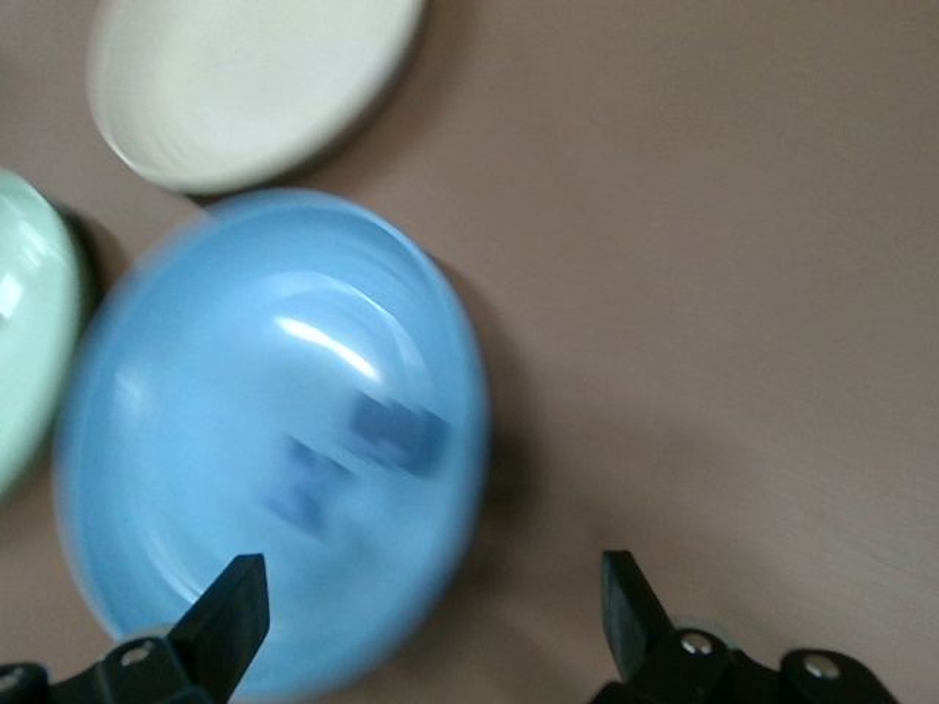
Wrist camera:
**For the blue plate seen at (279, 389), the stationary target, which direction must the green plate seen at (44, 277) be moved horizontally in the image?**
right

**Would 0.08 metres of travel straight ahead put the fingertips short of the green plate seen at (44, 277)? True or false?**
true

